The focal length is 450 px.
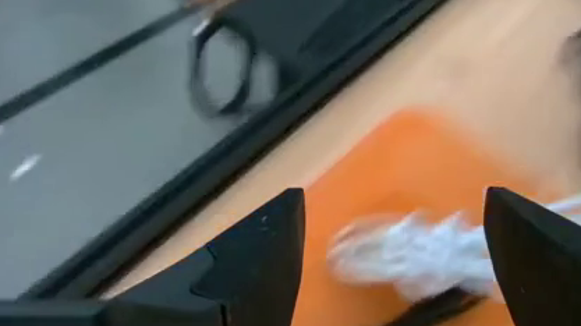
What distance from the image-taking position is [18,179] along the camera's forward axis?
132.8 cm

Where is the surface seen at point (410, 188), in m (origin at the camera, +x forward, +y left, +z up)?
(0.281, -0.076, -0.016)

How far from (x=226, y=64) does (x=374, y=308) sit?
4.371ft

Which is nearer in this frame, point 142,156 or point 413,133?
point 413,133

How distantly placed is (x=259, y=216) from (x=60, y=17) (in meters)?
1.866

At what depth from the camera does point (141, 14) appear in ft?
5.499

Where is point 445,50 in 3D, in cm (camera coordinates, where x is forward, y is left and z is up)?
(35.0, -12.6, 9.1)

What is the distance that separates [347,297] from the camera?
9.55 inches

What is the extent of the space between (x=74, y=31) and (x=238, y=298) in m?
1.804

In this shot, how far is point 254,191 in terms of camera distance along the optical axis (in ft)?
0.932

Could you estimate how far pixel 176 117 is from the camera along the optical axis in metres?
1.413

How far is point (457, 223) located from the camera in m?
0.260

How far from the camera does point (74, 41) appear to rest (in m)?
1.616

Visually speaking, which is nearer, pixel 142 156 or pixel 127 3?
pixel 142 156

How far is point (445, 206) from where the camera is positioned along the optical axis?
0.891 ft

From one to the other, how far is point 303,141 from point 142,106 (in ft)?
4.063

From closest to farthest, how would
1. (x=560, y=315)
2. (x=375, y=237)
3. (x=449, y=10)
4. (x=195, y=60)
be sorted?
(x=560, y=315) → (x=375, y=237) → (x=449, y=10) → (x=195, y=60)

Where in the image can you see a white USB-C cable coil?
(421, 252)
